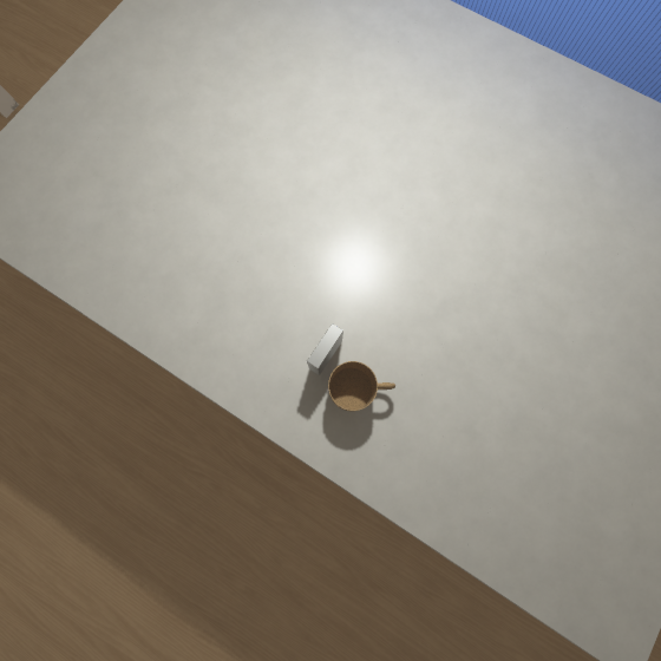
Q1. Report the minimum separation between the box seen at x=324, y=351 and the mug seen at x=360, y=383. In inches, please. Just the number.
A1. 0.9

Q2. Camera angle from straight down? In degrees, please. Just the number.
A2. 13

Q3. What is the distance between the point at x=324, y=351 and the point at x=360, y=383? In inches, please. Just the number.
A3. 5.1

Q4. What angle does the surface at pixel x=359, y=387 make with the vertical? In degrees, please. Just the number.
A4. 90

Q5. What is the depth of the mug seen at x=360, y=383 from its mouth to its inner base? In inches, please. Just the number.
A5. 2.9

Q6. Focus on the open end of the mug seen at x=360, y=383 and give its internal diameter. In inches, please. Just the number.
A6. 3.4

